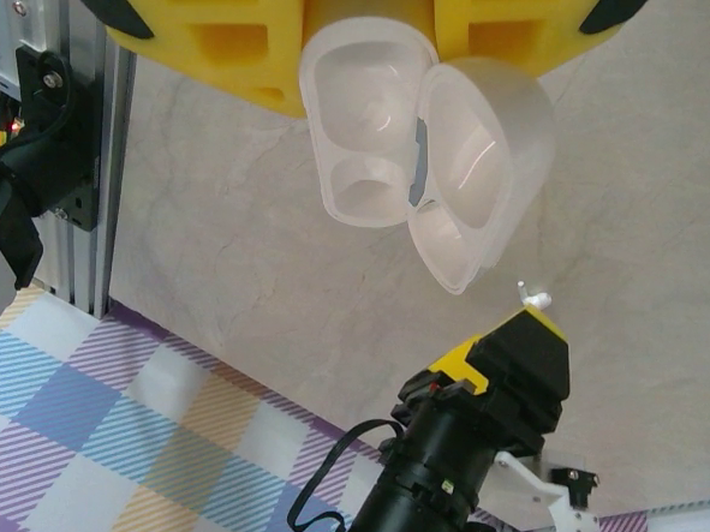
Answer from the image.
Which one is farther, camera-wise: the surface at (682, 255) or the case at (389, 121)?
The more distant is the surface at (682, 255).
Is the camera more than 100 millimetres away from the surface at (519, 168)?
No.
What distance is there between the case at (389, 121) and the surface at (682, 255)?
About 325 millimetres.
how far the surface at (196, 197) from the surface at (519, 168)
Straight line: 426 millimetres.
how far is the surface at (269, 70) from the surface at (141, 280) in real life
approx 576 millimetres
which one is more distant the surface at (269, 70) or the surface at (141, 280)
I'd go with the surface at (141, 280).
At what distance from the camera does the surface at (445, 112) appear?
Roughly 70 millimetres.
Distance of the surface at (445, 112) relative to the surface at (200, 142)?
About 366 millimetres, straight-line.
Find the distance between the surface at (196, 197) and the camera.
It's roughly 447 millimetres from the lens.
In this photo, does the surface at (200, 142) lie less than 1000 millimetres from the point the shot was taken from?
Yes.
